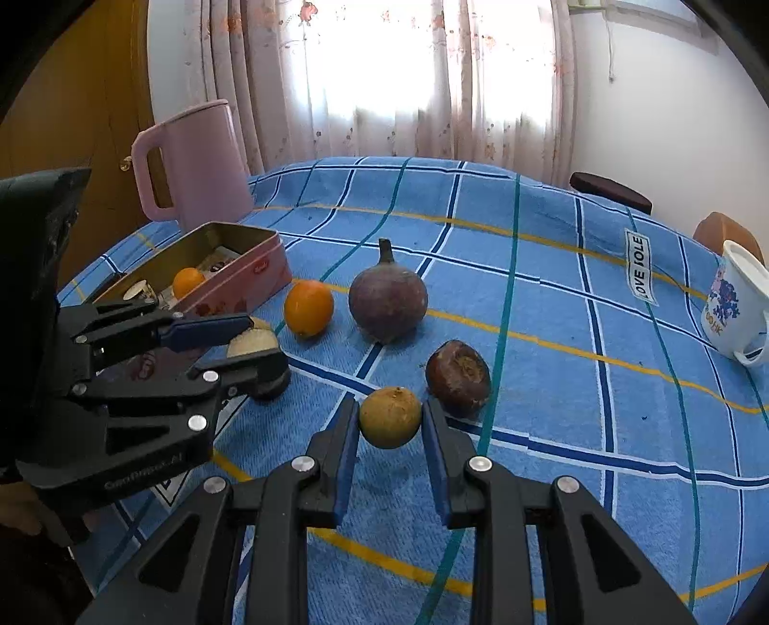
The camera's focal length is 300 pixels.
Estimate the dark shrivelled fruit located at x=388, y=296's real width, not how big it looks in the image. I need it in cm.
approximately 4.6 centimetres
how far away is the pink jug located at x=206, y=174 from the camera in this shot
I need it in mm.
approximately 343 millimetres
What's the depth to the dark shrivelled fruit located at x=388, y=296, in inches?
approximately 6.8 inches
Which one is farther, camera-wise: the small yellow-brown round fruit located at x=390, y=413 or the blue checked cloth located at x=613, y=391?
the blue checked cloth
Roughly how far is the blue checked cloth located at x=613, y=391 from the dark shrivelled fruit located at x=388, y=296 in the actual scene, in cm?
approximately 15.8 centimetres
